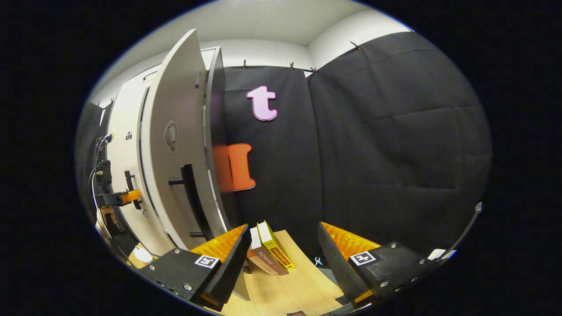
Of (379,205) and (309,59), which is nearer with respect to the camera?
(379,205)

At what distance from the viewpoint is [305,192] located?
1.07 metres

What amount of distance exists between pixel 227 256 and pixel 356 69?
3.516 ft

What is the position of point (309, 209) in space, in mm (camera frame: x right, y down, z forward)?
(228, 449, 1087)

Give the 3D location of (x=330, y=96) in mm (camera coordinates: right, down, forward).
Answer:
(380, -572, 933)

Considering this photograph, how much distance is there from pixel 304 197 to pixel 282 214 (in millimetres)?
233

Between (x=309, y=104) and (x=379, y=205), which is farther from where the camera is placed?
(x=309, y=104)

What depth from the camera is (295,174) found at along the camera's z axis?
103.7 centimetres

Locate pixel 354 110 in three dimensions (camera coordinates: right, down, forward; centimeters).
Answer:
(47.0, -37.7, 77.2)

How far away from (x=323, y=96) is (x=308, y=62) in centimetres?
54.1

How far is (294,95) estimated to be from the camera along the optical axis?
1.00m

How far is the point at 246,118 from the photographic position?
0.86 meters

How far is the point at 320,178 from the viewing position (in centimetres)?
112.0

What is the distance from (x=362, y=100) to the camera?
0.68m

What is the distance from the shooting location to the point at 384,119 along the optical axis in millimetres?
583

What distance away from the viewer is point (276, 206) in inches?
39.22

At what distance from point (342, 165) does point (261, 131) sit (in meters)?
0.64

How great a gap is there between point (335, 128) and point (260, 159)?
0.60 m

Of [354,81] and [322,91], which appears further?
[322,91]

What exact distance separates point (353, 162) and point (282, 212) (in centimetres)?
66.3

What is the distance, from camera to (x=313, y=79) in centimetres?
105.1
